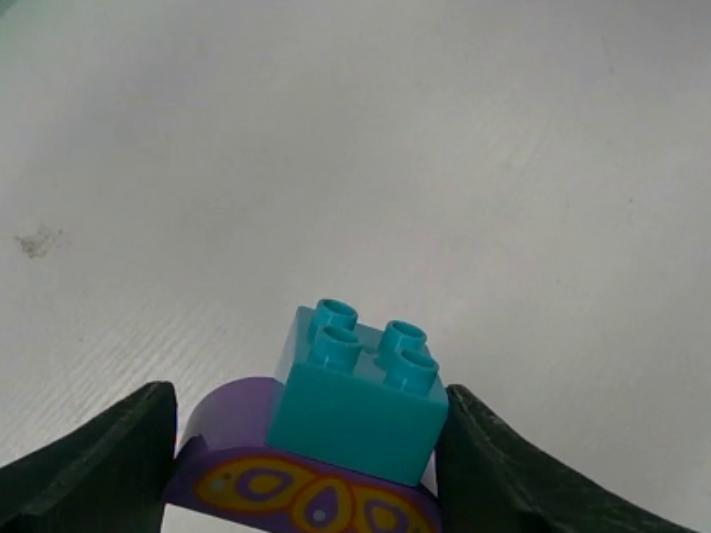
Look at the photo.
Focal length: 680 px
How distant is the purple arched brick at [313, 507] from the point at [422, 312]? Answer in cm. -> 16.8 cm
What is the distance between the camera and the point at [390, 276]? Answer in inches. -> 11.5 in
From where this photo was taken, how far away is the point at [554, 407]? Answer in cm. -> 28.3 cm
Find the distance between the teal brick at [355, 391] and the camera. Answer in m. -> 0.123 m
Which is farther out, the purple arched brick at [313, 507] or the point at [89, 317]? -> The point at [89, 317]
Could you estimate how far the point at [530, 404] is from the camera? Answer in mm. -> 283 mm
